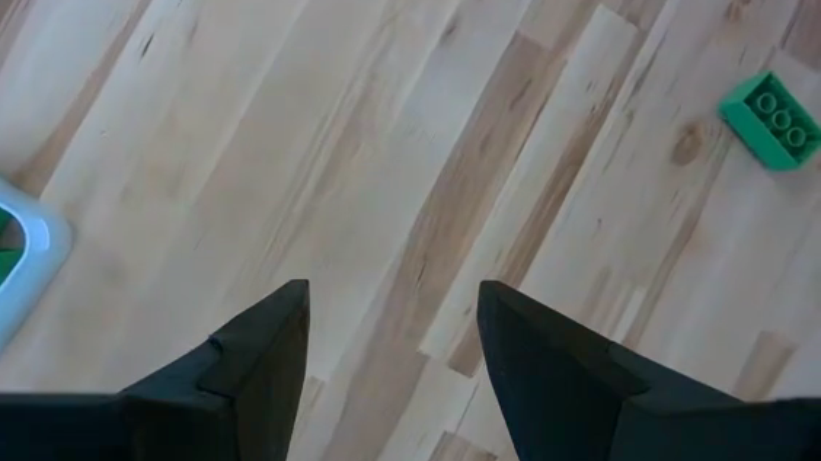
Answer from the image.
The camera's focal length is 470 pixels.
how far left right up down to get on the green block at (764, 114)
Right by 10.9in; up by 0.6in.
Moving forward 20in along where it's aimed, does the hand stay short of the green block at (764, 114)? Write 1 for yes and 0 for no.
0
